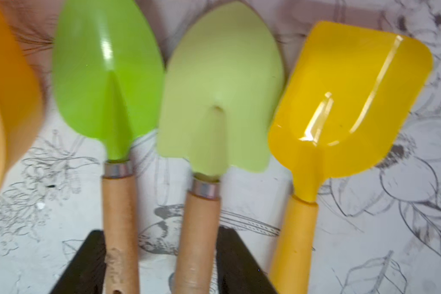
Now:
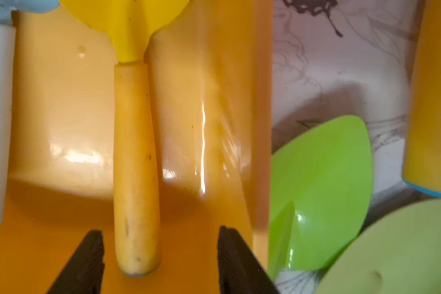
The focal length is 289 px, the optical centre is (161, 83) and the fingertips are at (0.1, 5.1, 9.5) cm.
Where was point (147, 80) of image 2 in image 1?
out of view
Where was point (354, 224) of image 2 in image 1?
[156, 62]
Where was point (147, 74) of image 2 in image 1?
out of view
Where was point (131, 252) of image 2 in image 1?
out of view
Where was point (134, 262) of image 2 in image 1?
out of view
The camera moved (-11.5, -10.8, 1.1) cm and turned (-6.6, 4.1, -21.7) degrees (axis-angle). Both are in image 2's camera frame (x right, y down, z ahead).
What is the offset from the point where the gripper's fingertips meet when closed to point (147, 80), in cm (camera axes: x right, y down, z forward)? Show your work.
In image 1: out of view, so can't triangulate
Depth ≈ 14.4 cm
Right of the camera = (x - centre x) · depth / focal length = (147 - 161) · 14.4 / 289 = -0.7 cm
Down from the camera = (y - centre y) · depth / focal length = (80 - 83) · 14.4 / 289 = -0.1 cm
Offset = (right, down, depth) - fingertips = (-0.7, -0.1, 14.4) - (0.1, 5.1, 9.5) = (-0.8, -5.2, 4.9) cm
Between the fingers? no
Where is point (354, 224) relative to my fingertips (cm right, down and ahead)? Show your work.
In image 1: (156, 62)
Lens distortion: small
With the camera's turn undone = (156, 62) rotated by (6.6, -4.1, 21.7) degrees = (150, 24)
Shift in x = 150 - 354 = -204 px
Pixels from centre = 150 - 161 = -11 px
Depth = (focal length · move right - pixels from centre · move ahead) / shift = (289 · (-11.5) - (-11) · 1.1) / (-204) = (-3323.5 - (-12.1)) / (-204) = -3311.4 / (-204) = 16.2 cm
Right of the camera ≈ 10.9 cm
Down from the camera ≈ 7.4 cm
Offset = (right, down, depth) - fingertips = (10.9, 7.4, 16.2) - (0.1, 5.1, 9.5) = (10.8, 2.3, 6.7) cm
Between the fingers? no
